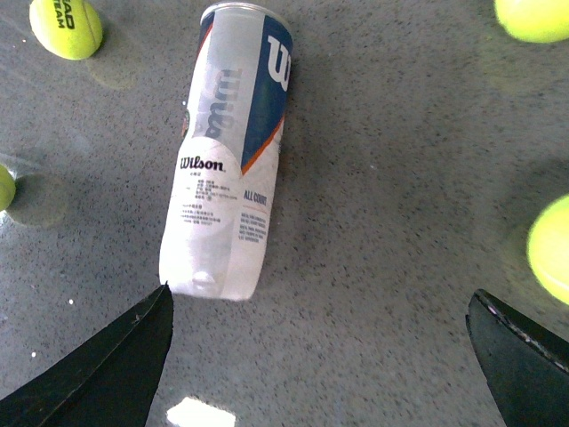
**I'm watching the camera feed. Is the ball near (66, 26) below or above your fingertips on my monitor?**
The ball near (66, 26) appears above the fingertips in the 2D image.

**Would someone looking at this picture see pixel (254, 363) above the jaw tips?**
No.

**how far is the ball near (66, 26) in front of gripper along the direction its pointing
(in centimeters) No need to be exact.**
Only counting the approach direction, the ball near (66, 26) is forward of the fingertip plane by 31 centimeters.

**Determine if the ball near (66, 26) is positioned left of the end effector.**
yes

